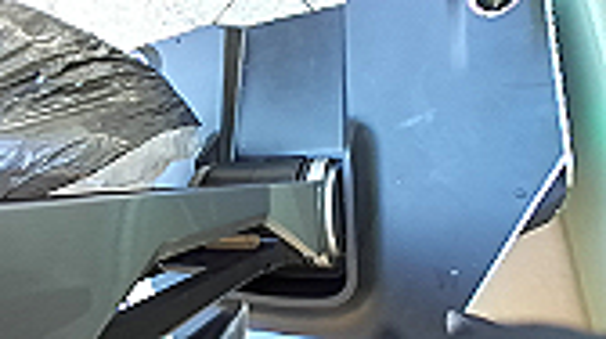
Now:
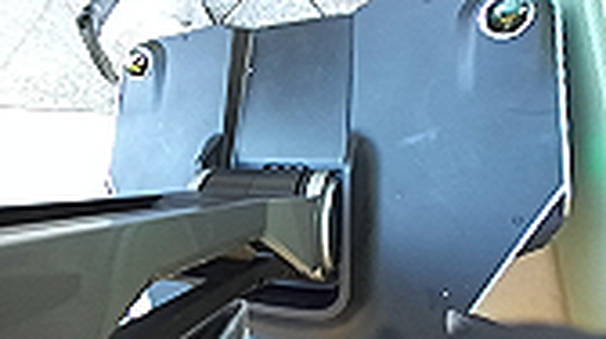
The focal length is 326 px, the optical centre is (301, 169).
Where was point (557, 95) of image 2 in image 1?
[551, 67]
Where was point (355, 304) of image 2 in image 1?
[363, 291]
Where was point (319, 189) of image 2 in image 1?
[319, 175]
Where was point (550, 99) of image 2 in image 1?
[544, 72]
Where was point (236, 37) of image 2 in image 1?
[228, 37]
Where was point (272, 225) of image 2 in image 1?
[275, 210]
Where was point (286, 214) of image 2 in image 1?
[288, 199]
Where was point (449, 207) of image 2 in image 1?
[450, 187]
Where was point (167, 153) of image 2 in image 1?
hidden
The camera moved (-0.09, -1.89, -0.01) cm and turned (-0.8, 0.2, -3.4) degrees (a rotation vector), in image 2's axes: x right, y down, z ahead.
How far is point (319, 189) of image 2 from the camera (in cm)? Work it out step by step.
Same point in image 1: (319, 175)
Lens distortion: small
Corrected for the turn = (319, 175) rotated by (0.8, -0.2, 3.4) degrees = (318, 171)
Disparity in y = 171 − 189 = -18 px
Pixels from centre = 171 − 169 = 2 px
Depth = (focal length × move down − pixels from centre × move ahead) ÷ disparity = (326 × (-1.89) − 2 × (-0.01)) ÷ (-18) = (-616.14 − (-0.02)) ÷ (-18) = -616.12 ÷ (-18) = 34.2 cm
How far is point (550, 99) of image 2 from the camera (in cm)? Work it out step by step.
Same point in image 1: (544, 72)
Lens distortion: small
Corrected for the turn = (544, 72) rotated by (0.8, -0.2, 3.4) degrees = (549, 82)
Disparity in y = 82 − 99 = -17 px
Pixels from centre = 82 − 169 = -87 px
Depth = (focal length × move down − pixels from centre × move ahead) ÷ disparity = (326 × (-1.89) − (-87) × (-0.01)) ÷ (-17) = (-616.14 − 0.87) ÷ (-17) = -617.01 ÷ (-17) = 36.3 cm
